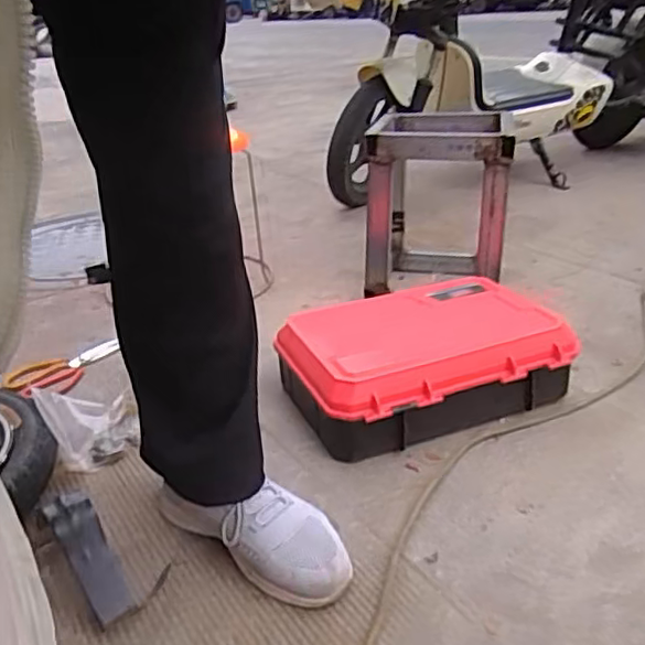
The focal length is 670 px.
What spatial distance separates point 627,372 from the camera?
3.406ft

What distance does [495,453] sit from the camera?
853 millimetres

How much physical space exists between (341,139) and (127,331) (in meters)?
1.133

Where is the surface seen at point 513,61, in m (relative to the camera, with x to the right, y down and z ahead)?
(0.608, -0.834, 2.157)

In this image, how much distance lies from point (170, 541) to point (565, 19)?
197.9 centimetres

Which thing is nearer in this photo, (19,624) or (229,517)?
(19,624)

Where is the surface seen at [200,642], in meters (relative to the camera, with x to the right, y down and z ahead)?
(-0.112, 0.293, 0.618)

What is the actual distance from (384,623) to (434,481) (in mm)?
221

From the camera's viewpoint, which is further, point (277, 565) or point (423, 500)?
point (423, 500)

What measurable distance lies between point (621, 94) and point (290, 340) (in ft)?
6.045

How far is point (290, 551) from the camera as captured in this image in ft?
2.142

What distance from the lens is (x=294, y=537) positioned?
0.667m

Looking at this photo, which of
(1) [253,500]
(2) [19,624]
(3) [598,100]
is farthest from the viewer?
(3) [598,100]

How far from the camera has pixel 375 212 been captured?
45.45 inches

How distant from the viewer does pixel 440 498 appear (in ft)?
2.566

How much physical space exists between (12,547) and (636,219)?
71.19 inches

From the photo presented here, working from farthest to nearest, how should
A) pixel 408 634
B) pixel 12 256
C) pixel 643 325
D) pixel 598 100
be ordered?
pixel 598 100 > pixel 643 325 > pixel 408 634 > pixel 12 256

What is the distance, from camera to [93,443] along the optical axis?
857 millimetres

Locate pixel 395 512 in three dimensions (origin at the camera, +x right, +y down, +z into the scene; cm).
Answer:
(8.1, 21.3, 76.6)

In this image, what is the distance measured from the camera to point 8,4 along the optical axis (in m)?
0.182

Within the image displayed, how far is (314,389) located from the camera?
2.813 feet

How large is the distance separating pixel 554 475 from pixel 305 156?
1.950m

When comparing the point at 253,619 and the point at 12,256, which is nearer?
the point at 12,256
